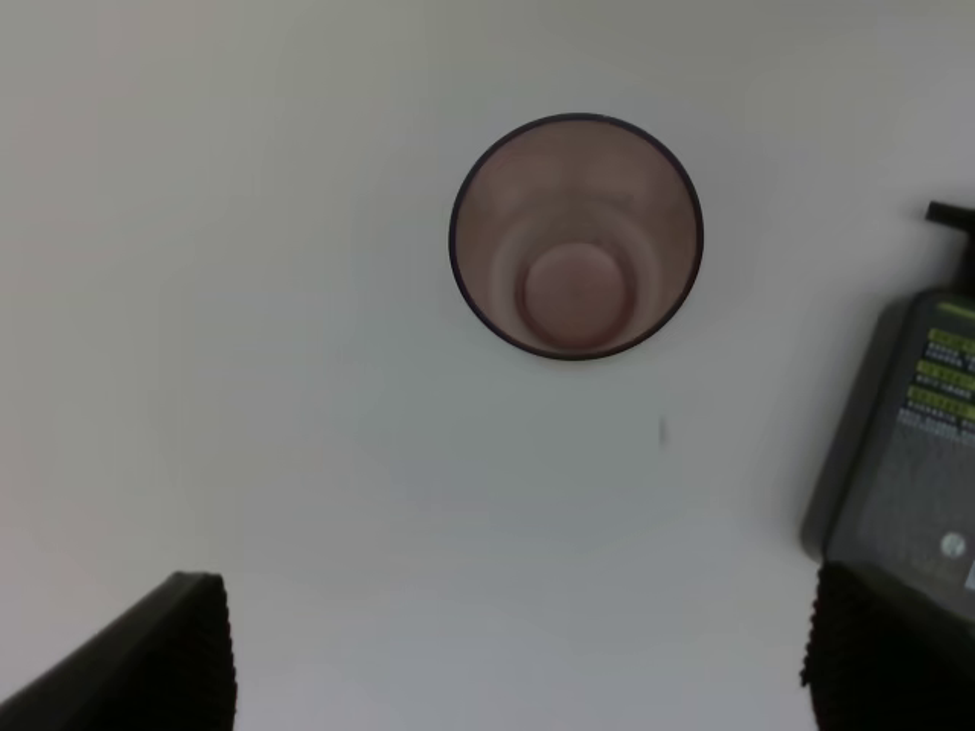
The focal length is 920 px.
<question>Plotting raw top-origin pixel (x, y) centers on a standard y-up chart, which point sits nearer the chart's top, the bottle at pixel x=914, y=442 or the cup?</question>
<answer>the bottle</answer>
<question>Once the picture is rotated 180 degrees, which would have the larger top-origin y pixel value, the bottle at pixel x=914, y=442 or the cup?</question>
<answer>the cup</answer>
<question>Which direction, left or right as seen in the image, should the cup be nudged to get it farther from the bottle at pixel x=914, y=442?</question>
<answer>left</answer>
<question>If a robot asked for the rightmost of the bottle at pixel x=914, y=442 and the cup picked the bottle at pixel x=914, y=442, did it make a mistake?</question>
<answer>no</answer>
